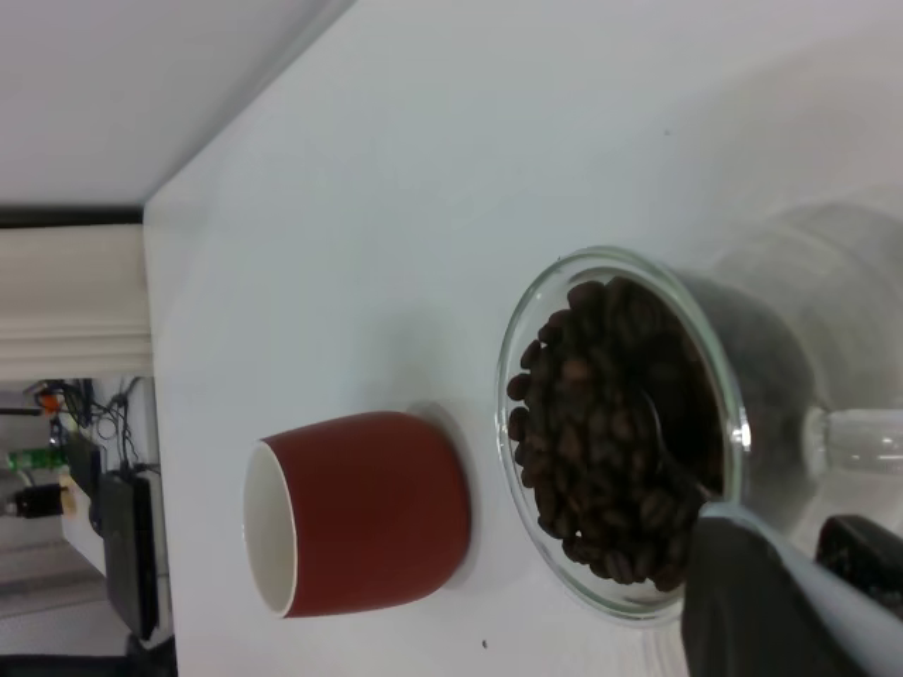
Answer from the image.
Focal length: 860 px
Operator: How wide does the hand have to open to take the red cup?
Robot: The red cup: about 111 millimetres.
Operator: Give me the depth of the red cup.
Robot: Estimated at 371 millimetres.
